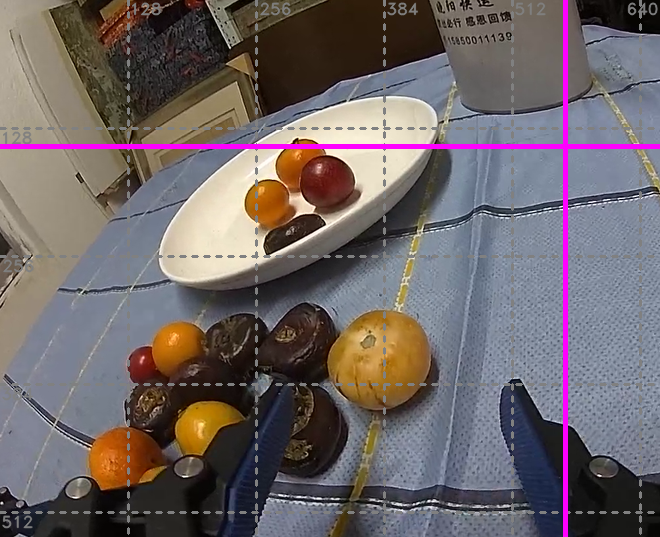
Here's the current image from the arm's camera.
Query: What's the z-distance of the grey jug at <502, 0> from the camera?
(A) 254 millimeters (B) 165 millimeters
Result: (A) 254 millimeters
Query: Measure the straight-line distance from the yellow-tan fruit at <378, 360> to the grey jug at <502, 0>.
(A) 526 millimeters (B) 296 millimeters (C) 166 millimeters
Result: (B) 296 millimeters
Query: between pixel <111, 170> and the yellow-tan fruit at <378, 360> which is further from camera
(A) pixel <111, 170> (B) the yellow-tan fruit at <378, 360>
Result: (A) pixel <111, 170>
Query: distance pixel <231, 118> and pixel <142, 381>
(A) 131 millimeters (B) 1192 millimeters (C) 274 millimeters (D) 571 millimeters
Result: (B) 1192 millimeters
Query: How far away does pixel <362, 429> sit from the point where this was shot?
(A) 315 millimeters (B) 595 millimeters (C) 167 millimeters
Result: (C) 167 millimeters
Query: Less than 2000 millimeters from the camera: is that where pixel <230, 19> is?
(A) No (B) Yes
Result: (B) Yes
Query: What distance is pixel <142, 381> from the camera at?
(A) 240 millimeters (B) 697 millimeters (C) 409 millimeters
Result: (A) 240 millimeters
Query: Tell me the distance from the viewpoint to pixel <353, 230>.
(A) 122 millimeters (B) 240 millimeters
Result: (B) 240 millimeters
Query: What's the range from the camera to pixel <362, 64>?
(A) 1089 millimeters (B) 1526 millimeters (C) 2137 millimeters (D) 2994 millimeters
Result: (A) 1089 millimeters
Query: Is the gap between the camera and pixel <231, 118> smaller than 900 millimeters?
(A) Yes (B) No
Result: (B) No
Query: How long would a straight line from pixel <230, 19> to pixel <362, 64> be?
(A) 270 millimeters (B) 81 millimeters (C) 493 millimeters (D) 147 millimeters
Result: (C) 493 millimeters
